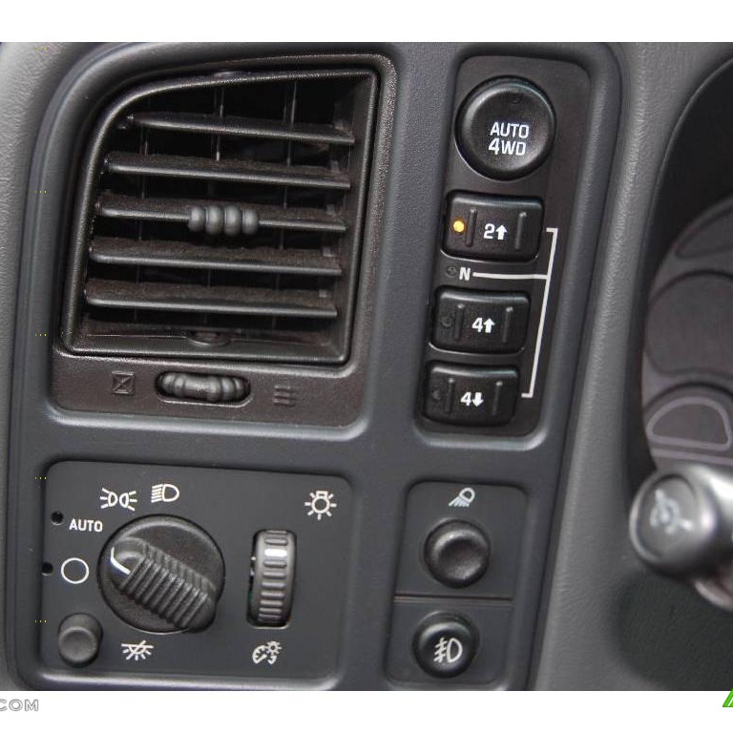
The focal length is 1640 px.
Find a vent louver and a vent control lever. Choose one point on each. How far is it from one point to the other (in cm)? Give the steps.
Vent louver: at (224, 218), depth ≈ 51.9 cm
Vent control lever: at (202, 387), depth ≈ 53.3 cm
Difference in the image plane ≈ 5.4 cm
Depth difference = 53.3 - 51.9 = 1.4 cm
Distance = √(difference in the image plane² + depth difference²) = √(5.4² + 1.4²) = 5.6 cm
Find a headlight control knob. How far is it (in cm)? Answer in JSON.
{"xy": [162, 575], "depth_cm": 54.3}
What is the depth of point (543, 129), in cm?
51.2
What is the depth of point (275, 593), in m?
0.554
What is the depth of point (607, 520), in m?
0.548
